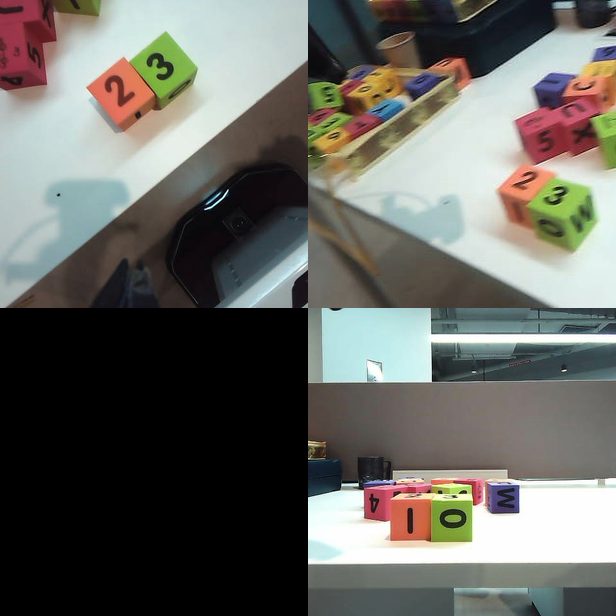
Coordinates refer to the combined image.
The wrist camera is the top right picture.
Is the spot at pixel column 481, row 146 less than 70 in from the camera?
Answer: Yes
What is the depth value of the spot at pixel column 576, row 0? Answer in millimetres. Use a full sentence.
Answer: The camera is separated from the spot at pixel column 576, row 0 by 909 mm.
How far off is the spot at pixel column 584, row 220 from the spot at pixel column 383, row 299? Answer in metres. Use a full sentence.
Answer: A straight line from the spot at pixel column 383, row 299 to the spot at pixel column 584, row 220 would be 0.821 m long.
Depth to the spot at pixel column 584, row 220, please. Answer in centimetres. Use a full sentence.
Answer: Relative to the camera, the spot at pixel column 584, row 220 sits at a depth of 44.6 cm.
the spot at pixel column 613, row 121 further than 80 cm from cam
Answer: No
